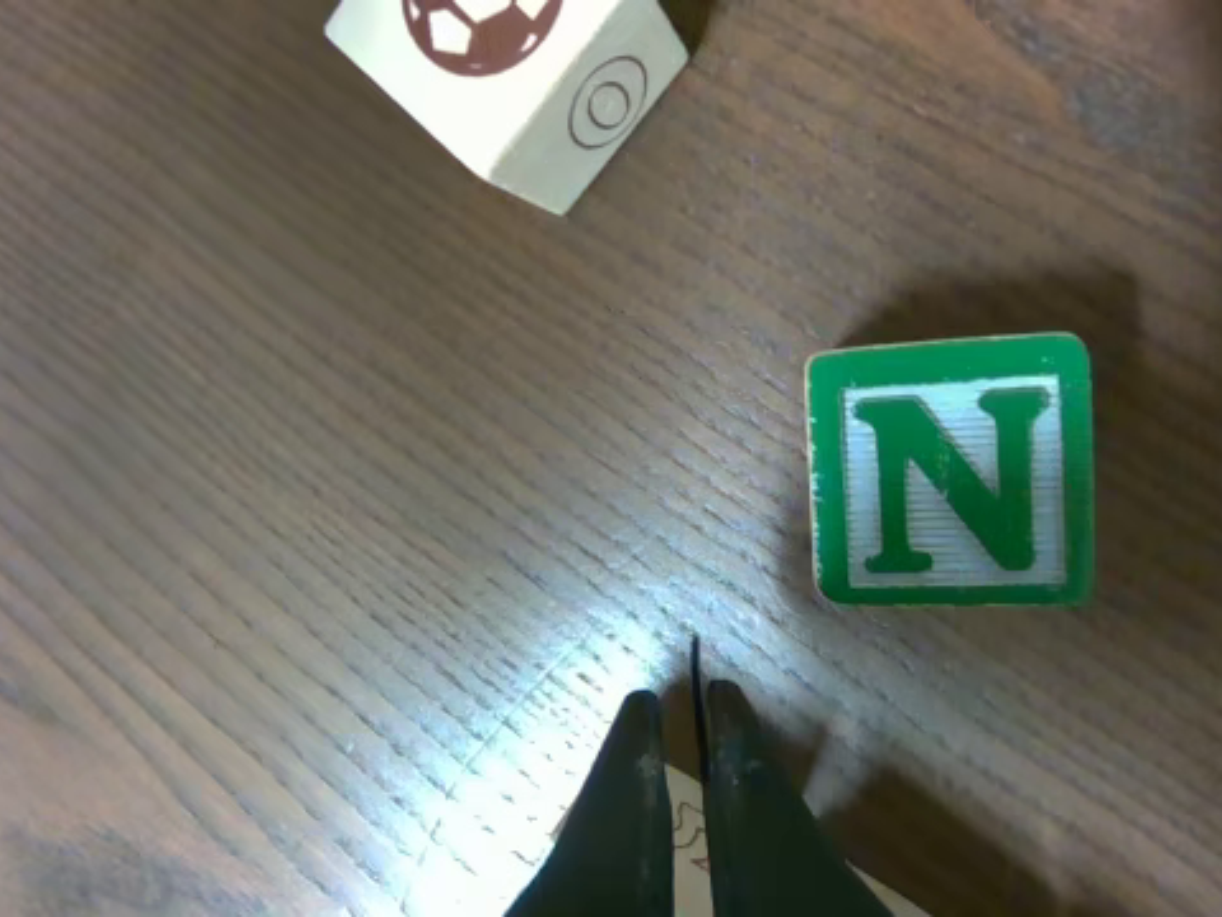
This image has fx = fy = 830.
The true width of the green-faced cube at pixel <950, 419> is 2.9cm.
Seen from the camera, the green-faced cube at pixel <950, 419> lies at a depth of 8.8cm.
